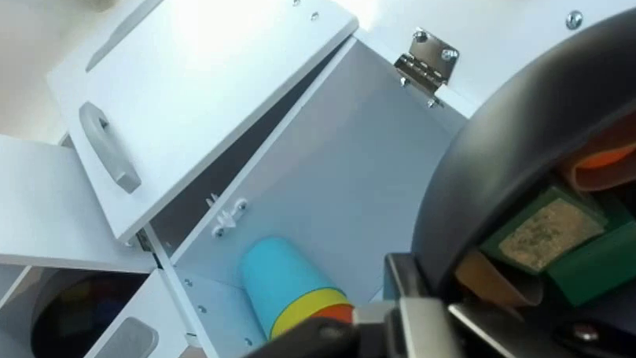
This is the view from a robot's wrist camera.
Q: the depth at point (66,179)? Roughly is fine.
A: 21 in or so.
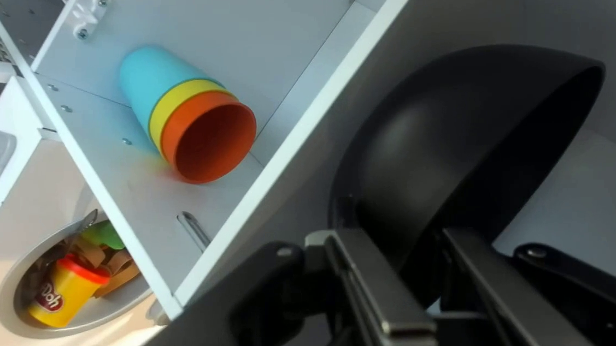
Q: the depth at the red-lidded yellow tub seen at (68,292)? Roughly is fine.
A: 14 in or so.
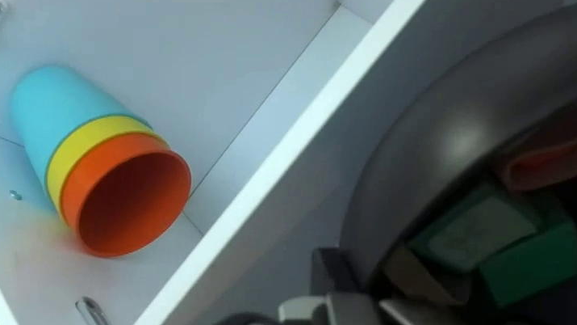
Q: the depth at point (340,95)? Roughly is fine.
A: 8 in or so.
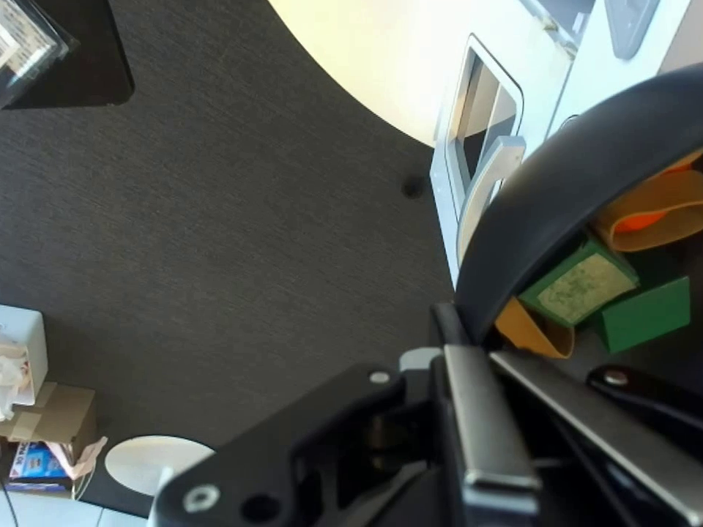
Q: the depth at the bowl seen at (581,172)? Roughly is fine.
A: 5 in or so.
